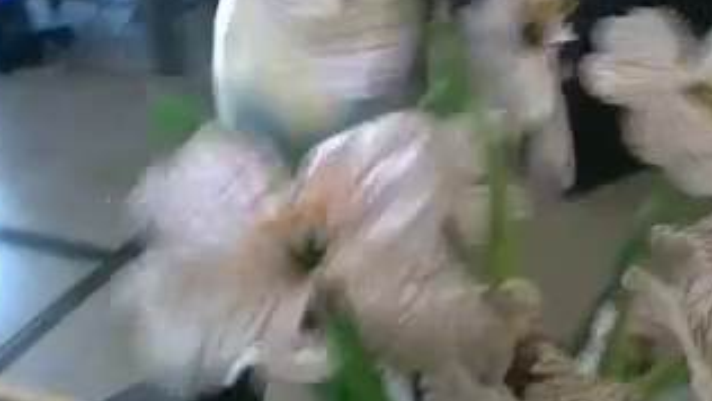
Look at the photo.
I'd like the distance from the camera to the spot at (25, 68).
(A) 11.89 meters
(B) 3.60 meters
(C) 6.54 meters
(B) 3.60 meters
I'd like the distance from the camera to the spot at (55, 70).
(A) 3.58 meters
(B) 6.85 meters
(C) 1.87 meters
(A) 3.58 meters
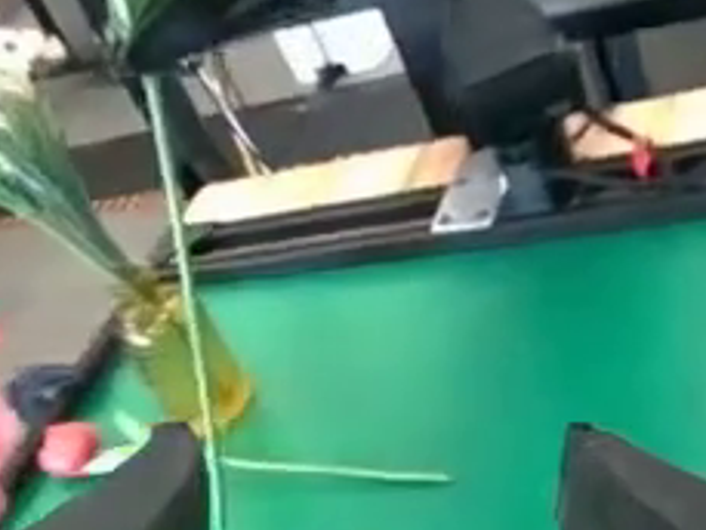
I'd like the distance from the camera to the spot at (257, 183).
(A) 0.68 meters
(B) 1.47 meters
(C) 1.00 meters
(C) 1.00 meters
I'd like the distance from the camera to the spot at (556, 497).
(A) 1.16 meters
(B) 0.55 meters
(B) 0.55 meters
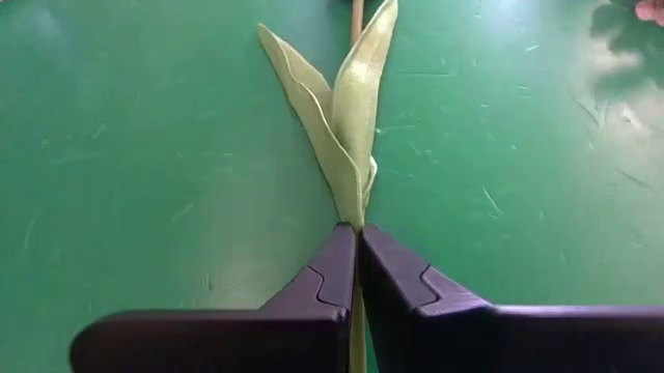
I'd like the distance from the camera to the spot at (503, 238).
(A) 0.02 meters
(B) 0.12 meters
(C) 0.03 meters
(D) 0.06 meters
(B) 0.12 meters
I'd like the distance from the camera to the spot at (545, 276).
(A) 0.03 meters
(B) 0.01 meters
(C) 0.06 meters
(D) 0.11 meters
(D) 0.11 meters
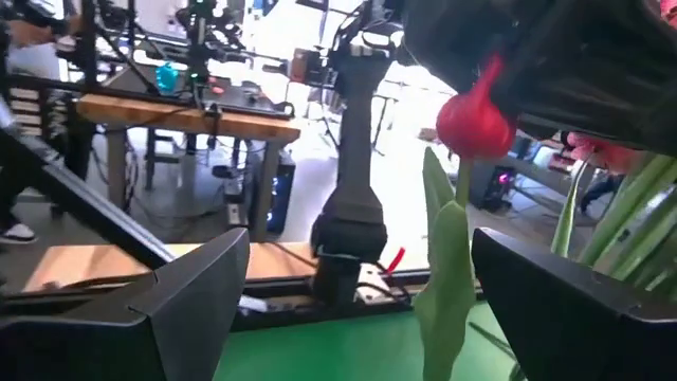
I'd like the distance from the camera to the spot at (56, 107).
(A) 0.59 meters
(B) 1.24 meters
(B) 1.24 meters
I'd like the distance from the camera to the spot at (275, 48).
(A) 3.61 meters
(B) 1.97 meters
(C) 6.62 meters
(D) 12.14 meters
(A) 3.61 meters
